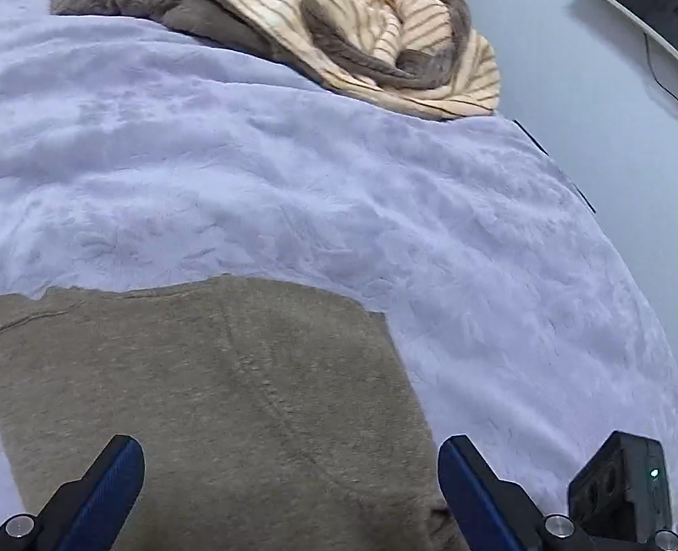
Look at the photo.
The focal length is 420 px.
> How far is the point at [204, 210] from me, looking through this camera? (in metres) Number only.
0.281
> How much distance separates the camera from the brown knitted garment seen at [219, 405]? (in metres) Number only.
0.210
> Estimate the distance between the camera and the point at [387, 258]. (in metres) Number only.
0.321
> Is the point at [558, 176] more than 0.8 m from where the picture was taken?
Nope.
> Say which is nearer to the lens: the point at [494, 64] or the point at [368, 284].
point at [368, 284]
> How far into the scene is the point at [255, 332], counting from the camera? (in metres) Number only.
0.239
> Say the depth of the point at [58, 321]. (in metres) Number only.
0.207
